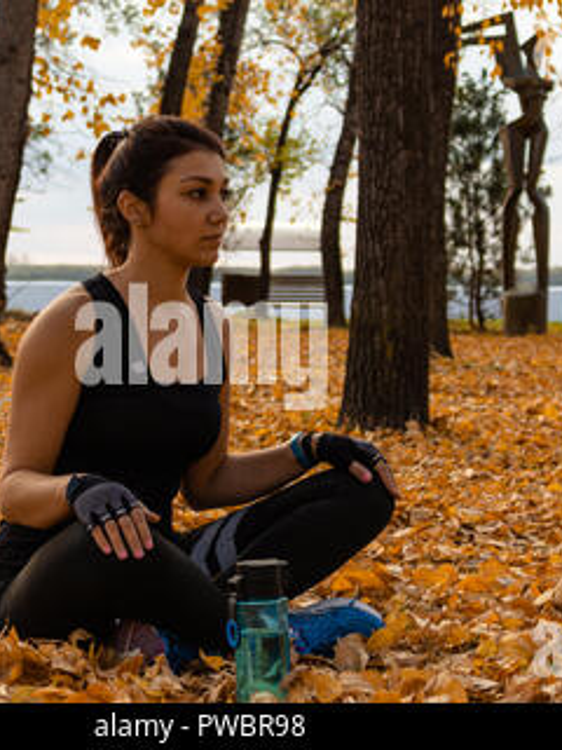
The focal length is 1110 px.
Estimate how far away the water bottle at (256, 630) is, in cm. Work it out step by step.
Edge pixels: (255, 559), (264, 701)
Physical size: about 33.3 cm
Size in pixels = sqrt((264 - 255)^2 + (701 - 559)^2) = 142 px
Depth = focal length * physical size / size in pixels = 1110 * 33.3 / 142 = 260.3 cm
